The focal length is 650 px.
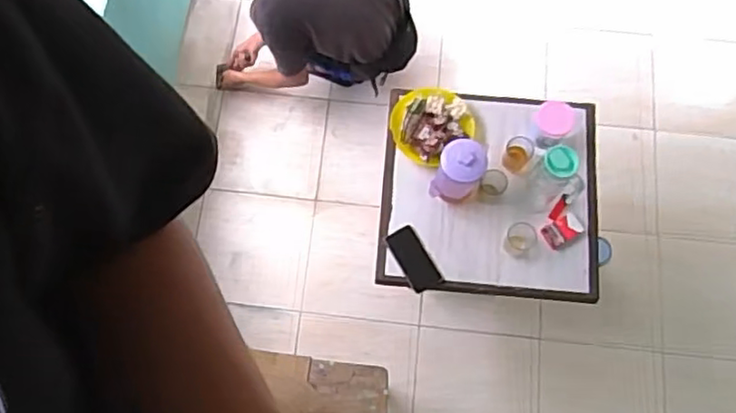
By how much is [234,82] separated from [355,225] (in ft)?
2.242

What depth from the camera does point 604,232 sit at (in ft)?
7.435

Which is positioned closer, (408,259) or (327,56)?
(408,259)

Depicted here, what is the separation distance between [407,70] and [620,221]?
92.8cm

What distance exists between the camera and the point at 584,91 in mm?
2482

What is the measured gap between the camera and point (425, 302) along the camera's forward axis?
2175mm

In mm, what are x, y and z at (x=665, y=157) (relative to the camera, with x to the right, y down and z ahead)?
(1077, -177, 2392)

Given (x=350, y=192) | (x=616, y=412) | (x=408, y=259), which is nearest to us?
(x=408, y=259)

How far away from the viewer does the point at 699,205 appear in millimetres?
2324

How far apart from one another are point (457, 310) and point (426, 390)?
281mm

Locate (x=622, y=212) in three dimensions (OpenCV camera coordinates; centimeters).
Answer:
(89.6, 2.3, 232.4)

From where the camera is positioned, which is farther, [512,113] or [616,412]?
[616,412]

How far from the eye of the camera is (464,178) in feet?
4.935

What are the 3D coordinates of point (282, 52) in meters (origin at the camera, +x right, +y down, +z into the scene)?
(-0.279, -0.503, 2.113)

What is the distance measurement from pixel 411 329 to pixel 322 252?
40.0 cm

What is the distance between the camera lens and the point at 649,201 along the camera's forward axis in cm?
235.2

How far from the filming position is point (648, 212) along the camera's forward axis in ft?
7.677

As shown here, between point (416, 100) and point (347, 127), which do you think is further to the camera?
point (347, 127)

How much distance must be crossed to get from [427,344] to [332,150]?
0.772 meters

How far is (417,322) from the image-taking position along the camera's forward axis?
2.161 metres

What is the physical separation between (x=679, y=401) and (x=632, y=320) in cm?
27.5

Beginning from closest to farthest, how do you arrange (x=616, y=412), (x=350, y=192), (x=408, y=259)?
(x=408, y=259) → (x=616, y=412) → (x=350, y=192)

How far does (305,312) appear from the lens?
2.187 meters
